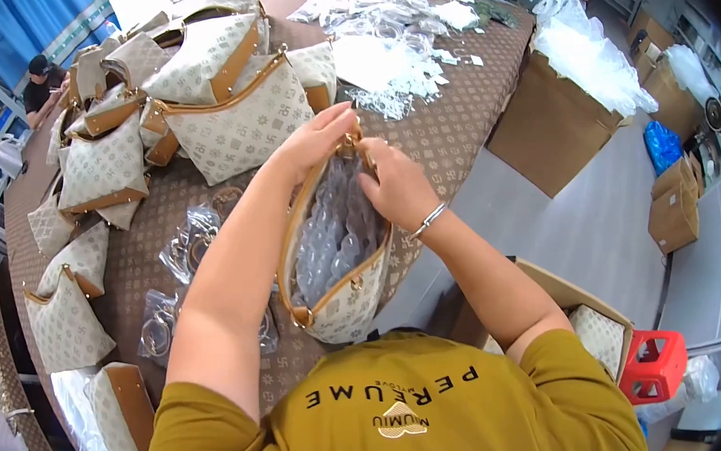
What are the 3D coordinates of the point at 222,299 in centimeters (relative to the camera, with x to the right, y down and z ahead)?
(-12.4, 6.7, 23.7)

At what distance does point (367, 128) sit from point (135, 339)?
0.77m

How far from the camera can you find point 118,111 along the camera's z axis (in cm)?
51.5

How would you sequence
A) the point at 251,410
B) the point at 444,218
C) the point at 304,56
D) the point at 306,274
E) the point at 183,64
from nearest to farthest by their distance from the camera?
1. the point at 251,410
2. the point at 444,218
3. the point at 306,274
4. the point at 183,64
5. the point at 304,56

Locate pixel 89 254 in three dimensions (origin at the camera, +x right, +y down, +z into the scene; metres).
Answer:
(-0.678, 0.069, 0.489)

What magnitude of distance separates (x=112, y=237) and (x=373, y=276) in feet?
2.45

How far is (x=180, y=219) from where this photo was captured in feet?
2.05

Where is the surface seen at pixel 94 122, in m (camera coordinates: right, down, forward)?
(-0.676, -0.283, 0.478)

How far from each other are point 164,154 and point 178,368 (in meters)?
0.62

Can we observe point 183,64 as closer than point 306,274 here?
No

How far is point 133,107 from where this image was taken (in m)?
0.54

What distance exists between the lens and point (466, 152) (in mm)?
638

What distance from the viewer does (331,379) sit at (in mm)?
239

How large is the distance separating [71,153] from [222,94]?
48.6 cm

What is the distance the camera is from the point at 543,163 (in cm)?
125.8

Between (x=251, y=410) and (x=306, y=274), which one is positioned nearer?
(x=251, y=410)

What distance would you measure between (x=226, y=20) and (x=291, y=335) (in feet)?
2.55

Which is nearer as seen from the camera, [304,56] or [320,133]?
[320,133]

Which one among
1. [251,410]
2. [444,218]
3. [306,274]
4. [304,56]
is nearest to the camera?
[251,410]

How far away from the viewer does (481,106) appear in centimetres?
69.3

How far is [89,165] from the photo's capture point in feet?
1.51

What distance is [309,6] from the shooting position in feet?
3.06

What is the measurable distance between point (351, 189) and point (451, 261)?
0.542 ft
